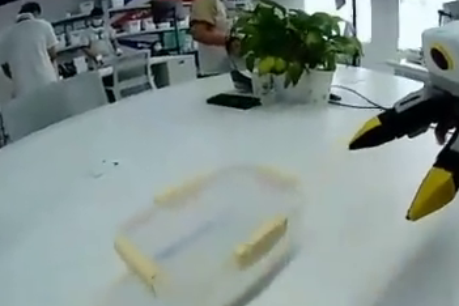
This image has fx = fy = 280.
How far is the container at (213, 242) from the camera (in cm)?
28.8
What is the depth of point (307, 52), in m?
0.70
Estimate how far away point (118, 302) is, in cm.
24.5
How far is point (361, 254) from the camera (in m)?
0.28
